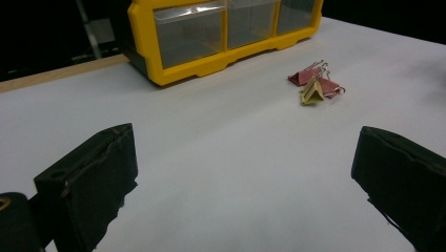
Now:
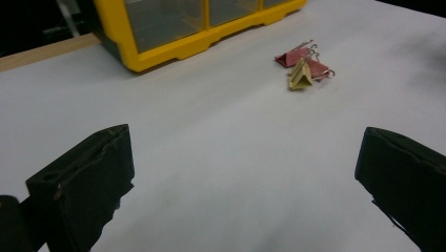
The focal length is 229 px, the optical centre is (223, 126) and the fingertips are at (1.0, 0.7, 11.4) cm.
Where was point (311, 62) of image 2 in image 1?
[323, 80]
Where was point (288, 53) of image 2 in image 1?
[300, 72]
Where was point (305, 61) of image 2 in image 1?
[317, 78]
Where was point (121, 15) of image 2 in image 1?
[152, 34]
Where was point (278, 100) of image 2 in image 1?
[290, 114]
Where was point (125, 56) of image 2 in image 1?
[151, 70]
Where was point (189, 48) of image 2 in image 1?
[209, 67]
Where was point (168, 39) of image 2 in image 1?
[190, 58]
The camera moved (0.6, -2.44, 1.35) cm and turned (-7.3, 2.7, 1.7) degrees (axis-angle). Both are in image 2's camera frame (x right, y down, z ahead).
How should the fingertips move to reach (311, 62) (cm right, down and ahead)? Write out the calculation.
In image 1: (323, 80)
Lens distortion: small
With the camera's turn undone = (323, 80) rotated by (7.3, -2.7, -1.7) degrees = (312, 47)
Parallax in y = 47 - 62 = -15 px
Pixels from centre = 47 - 126 = -79 px
Depth = (focal length × move down - pixels from centre × move ahead) / parallax = (229 × (-2.44) - (-79) × 1.35) / (-15) = (-558.76 - (-106.65)) / (-15) = -452.11 / (-15) = 30.1 cm
Right of the camera = (x - centre x) × depth / focal length = (311 - 223) × 30.1 / 229 = 11.6 cm
Down from the camera = (y - centre y) × depth / focal length = (62 - 126) × 30.1 / 229 = -8.4 cm
Offset = (right, down, depth) - fingertips = (11.6, -8.4, 30.1) - (1.0, 0.7, 11.4) = (10.6, -9.1, 18.7) cm
Between the fingers? no
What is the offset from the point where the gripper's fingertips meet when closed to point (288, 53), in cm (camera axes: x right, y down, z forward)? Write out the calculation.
In image 1: (300, 72)
Lens distortion: small
With the camera's turn undone = (300, 72) rotated by (7.3, -2.7, -1.7) degrees = (289, 39)
Parallax in y = 39 - 53 = -14 px
Pixels from centre = 39 - 126 = -87 px
Depth = (focal length × move down - pixels from centre × move ahead) / parallax = (229 × (-2.44) - (-87) × 1.35) / (-14) = (-558.76 - (-117.45)) / (-14) = -441.31 / (-14) = 31.5 cm
Right of the camera ≈ 9.1 cm
Down from the camera ≈ -10.2 cm
Offset = (right, down, depth) - fingertips = (9.1, -10.2, 31.5) - (1.0, 0.7, 11.4) = (8.1, -10.9, 20.1) cm
Between the fingers? no
